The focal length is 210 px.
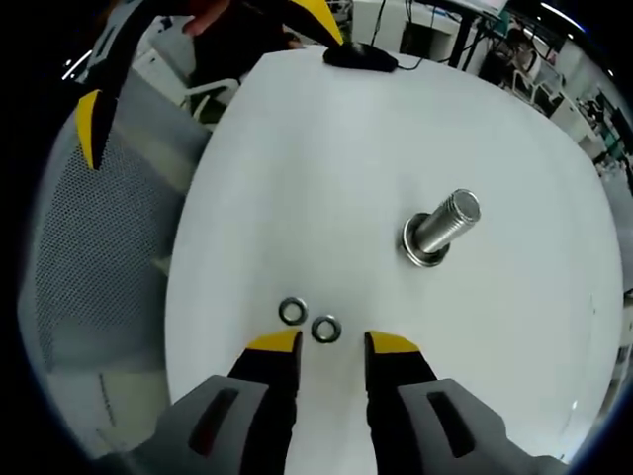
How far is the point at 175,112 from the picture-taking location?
0.503 ft

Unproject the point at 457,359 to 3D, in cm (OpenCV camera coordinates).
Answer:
(9.9, 8.7, 11.4)

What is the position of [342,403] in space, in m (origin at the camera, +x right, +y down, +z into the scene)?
(0.013, 0.109, 0.112)

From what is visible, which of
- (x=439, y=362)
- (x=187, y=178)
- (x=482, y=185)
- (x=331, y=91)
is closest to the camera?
(x=439, y=362)

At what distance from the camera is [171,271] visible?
14.7 cm

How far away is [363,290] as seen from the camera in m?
0.14

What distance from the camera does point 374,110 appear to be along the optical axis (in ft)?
0.63

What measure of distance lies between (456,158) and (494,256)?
0.335 ft

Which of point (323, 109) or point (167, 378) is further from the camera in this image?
point (323, 109)

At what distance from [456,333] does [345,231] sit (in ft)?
0.38

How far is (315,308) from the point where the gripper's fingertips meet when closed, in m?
0.02

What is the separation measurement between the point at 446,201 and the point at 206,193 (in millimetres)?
187

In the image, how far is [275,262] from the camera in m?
0.14

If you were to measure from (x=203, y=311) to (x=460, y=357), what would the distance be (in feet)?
0.65

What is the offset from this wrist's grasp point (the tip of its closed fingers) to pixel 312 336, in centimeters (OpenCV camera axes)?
(-1.2, 0.0, 0.2)

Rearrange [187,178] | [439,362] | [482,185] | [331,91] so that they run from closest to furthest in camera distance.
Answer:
[439,362]
[482,185]
[187,178]
[331,91]

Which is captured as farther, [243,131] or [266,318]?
[243,131]

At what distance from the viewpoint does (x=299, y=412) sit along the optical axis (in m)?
0.11

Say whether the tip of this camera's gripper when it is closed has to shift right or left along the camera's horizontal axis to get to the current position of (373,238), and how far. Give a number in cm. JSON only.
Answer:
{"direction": "right", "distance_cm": 3.1}

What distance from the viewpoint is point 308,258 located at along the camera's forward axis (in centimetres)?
14.4

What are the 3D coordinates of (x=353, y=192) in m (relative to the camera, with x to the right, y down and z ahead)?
(0.023, -0.039, 0.159)

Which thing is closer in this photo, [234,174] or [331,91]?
[234,174]

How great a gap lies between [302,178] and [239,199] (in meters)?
0.06

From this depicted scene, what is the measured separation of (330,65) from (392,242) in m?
0.28

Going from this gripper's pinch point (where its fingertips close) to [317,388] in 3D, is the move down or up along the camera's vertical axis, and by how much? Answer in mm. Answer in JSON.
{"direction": "down", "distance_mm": 36}

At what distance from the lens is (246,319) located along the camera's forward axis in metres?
0.13

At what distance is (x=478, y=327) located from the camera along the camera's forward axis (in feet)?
0.40
